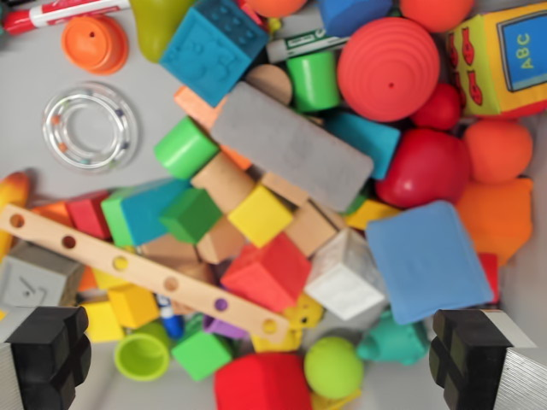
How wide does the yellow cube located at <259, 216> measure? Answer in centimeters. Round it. 4 cm
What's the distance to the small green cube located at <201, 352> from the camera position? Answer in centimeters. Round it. 45 cm
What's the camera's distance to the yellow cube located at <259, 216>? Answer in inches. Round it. 16 in
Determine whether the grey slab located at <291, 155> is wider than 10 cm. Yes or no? no
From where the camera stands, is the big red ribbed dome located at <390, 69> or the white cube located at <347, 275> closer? the big red ribbed dome
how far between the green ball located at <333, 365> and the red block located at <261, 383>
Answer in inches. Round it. 3 in
